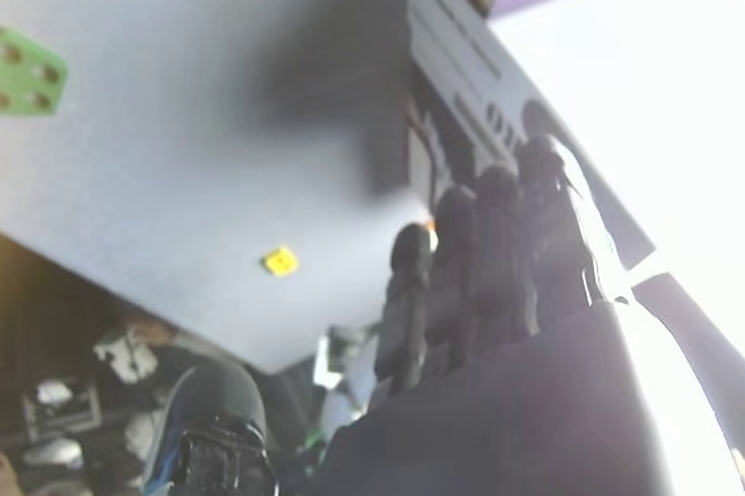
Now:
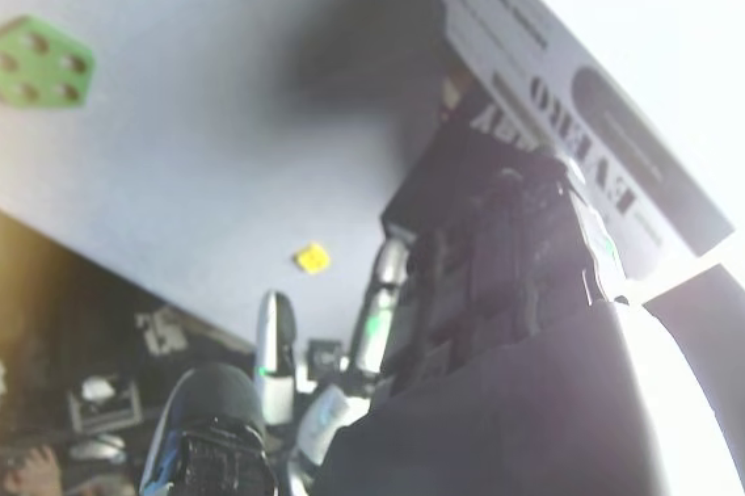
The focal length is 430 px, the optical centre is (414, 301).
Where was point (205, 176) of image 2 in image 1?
[174, 182]
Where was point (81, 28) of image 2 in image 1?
[55, 40]
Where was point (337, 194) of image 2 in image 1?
[306, 201]
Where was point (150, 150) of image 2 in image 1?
[120, 156]
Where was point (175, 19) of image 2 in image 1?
[148, 33]
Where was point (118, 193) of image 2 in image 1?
[86, 197]
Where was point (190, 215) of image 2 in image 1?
[159, 219]
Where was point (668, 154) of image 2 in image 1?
[602, 181]
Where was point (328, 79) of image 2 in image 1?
[298, 93]
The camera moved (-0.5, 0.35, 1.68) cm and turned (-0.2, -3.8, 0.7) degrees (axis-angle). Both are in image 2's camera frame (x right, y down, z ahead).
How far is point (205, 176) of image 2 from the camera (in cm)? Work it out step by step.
Same point in image 1: (174, 182)
Lens distortion: small
Corrected for the turn = (174, 182) rotated by (0.2, 3.8, -0.7) degrees = (209, 187)
Shift in y = 187 - 176 = 11 px
Pixels from centre = 187 - 301 = -114 px
Depth = (focal length * move down - pixels from centre * move ahead) / shift = (430 * 0.35 - (-114) * 1.68) / 11 = (150.5 - (-191.52)) / 11 = 342.02 / 11 = 31.1 cm
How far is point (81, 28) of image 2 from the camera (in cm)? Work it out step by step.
Same point in image 1: (55, 40)
Lens distortion: too large to triangulate
Depth by eye ~ 20.8 cm
